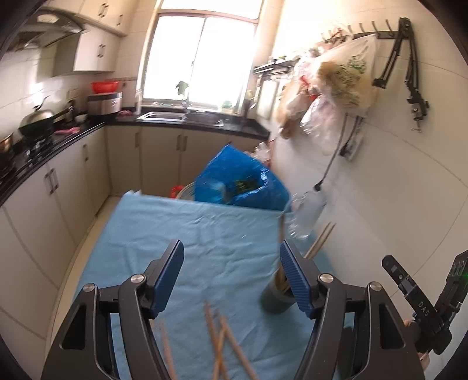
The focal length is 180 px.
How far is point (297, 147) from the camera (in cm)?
100.1
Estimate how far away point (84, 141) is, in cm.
92.6
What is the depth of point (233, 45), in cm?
145.0
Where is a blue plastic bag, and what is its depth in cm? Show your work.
Pixel: (215, 186)
Edge pixels: (202, 171), (280, 181)
Span in pixels = √((280 − 202)² + (181 − 171)²) = 79 px
True span ≈ 38.6 cm
Depth = focal length × true span / span in pixels = 180 × 38.6 / 79 = 87.9 cm
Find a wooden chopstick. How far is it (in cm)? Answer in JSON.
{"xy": [223, 321], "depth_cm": 30.6}
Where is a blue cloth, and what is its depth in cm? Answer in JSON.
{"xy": [230, 243], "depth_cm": 50.3}
